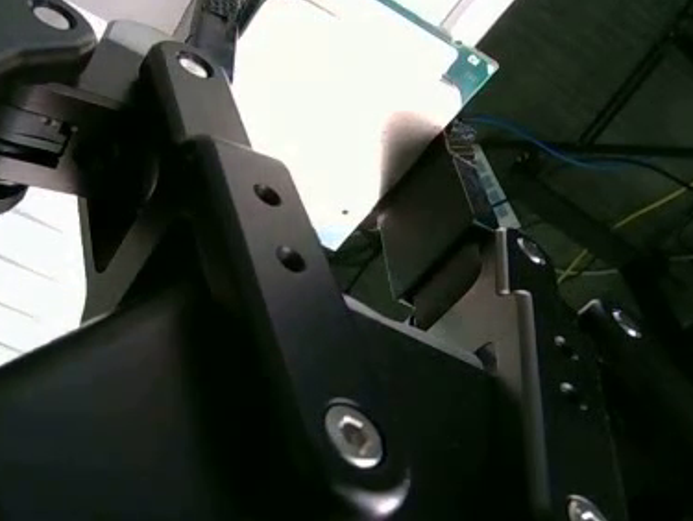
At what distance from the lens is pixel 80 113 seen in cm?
10.4

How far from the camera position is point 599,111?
1.341 metres

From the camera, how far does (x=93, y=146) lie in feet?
0.354

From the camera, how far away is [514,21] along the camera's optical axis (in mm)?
1207

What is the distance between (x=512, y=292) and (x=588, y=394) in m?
0.020

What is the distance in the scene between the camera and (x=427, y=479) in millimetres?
83

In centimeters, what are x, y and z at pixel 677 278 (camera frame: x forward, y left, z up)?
(164.2, -70.2, -3.7)

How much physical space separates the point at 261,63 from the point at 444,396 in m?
0.078

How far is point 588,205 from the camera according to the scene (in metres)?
1.490

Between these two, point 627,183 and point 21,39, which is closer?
point 21,39

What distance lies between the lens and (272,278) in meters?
0.080

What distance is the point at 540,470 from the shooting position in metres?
0.084

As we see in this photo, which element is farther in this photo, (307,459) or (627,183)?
(627,183)

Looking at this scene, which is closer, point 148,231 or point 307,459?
point 307,459

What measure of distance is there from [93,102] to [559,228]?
1.457m

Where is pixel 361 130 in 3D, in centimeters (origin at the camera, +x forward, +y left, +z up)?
(15.6, -0.3, 2.8)

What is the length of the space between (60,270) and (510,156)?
1.078 meters

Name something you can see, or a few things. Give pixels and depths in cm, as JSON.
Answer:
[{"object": "cpu", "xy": [372, 37], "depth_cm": 14.6}]
